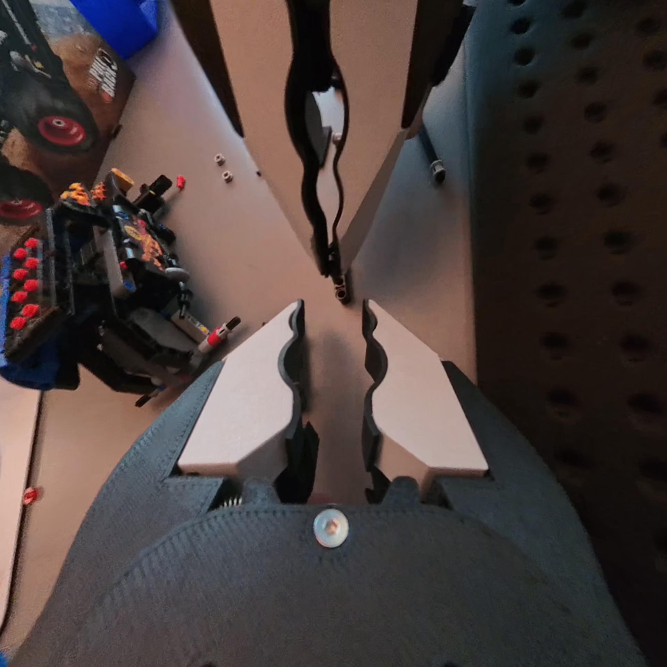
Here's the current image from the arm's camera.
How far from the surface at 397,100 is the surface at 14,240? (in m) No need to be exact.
about 0.34 m

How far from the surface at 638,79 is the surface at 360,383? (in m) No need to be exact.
about 0.19 m

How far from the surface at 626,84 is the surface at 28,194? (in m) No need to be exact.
about 0.43 m

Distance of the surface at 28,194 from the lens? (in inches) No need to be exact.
about 10 in

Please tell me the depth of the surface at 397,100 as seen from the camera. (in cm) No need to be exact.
about 9 cm

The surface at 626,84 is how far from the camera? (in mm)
about 125 mm

